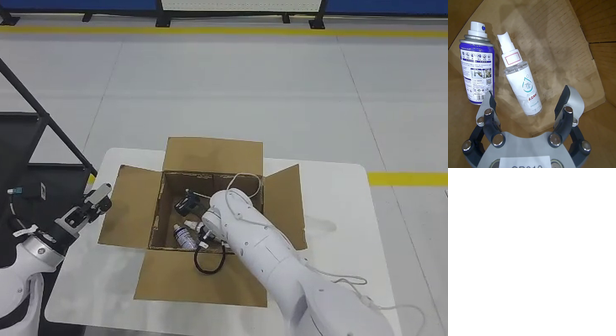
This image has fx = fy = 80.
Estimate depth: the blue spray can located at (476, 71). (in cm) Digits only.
10.0
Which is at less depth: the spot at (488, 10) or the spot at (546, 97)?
spot at (488, 10)
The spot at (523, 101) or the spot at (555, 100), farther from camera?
spot at (555, 100)
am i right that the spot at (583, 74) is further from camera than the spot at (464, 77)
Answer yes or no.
Yes
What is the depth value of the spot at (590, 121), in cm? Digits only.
16.9
